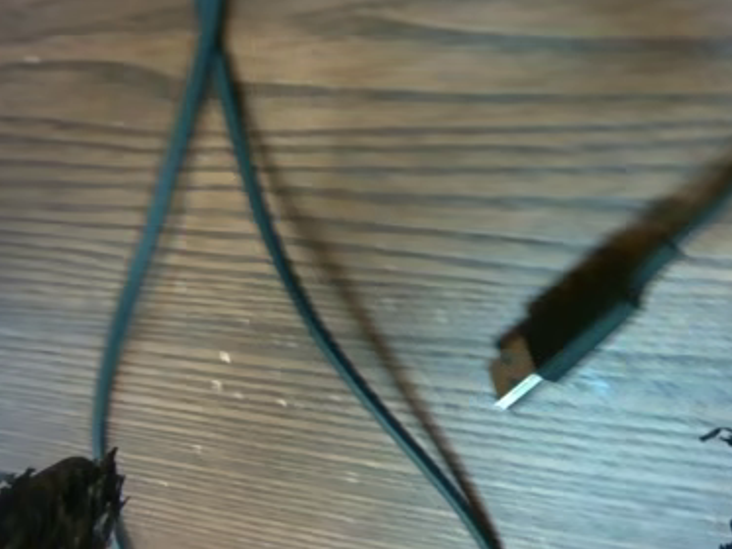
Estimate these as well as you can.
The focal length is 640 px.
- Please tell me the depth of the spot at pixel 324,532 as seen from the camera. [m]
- Around 0.193 m
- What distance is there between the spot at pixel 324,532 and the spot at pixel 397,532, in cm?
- Around 2.4 cm
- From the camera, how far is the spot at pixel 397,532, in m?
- Around 0.182 m
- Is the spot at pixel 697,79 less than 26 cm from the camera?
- Yes
